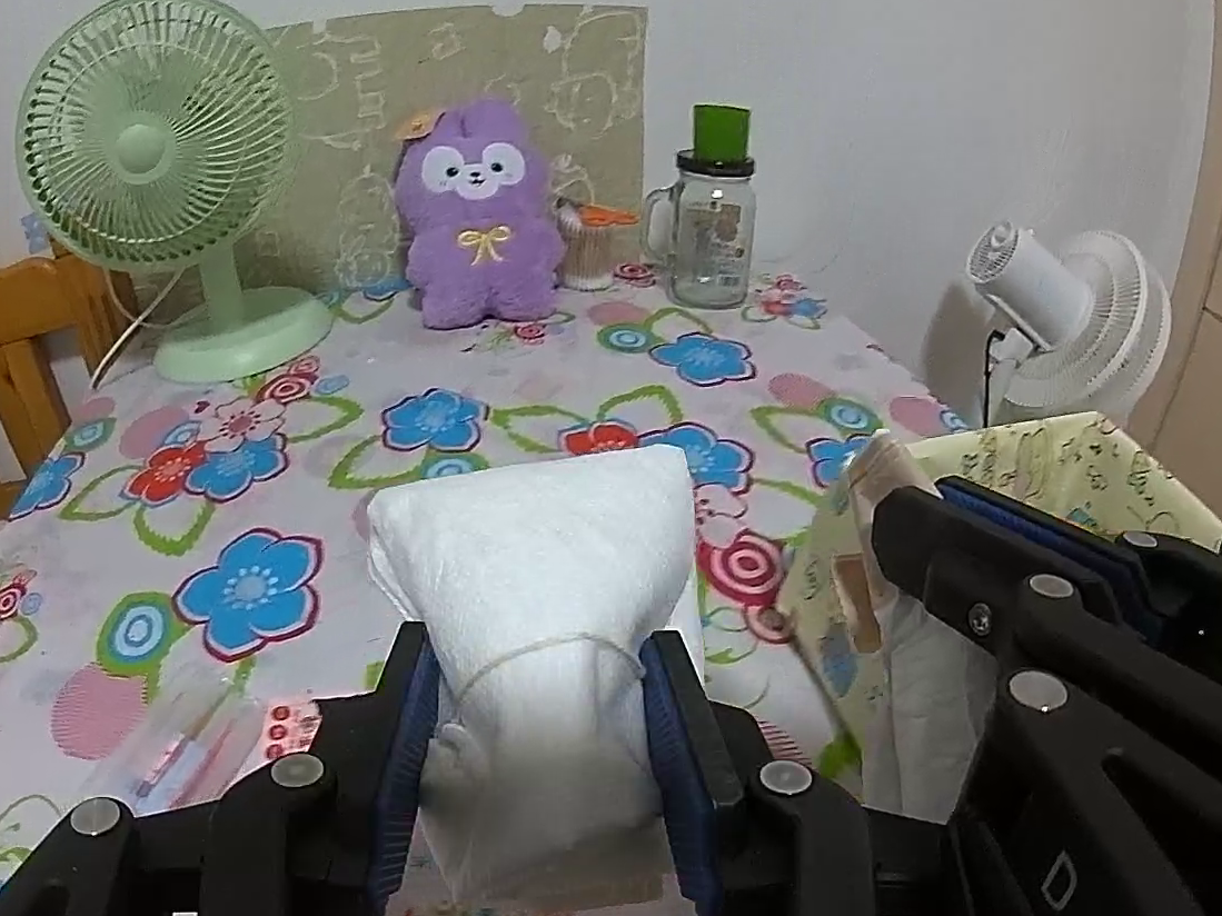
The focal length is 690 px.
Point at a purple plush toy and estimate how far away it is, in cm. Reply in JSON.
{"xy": [474, 190], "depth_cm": 55.3}
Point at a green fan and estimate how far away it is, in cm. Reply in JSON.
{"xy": [152, 139], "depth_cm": 36.7}
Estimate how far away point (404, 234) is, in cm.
66.8
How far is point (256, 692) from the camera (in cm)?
28.1
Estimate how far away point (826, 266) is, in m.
0.76
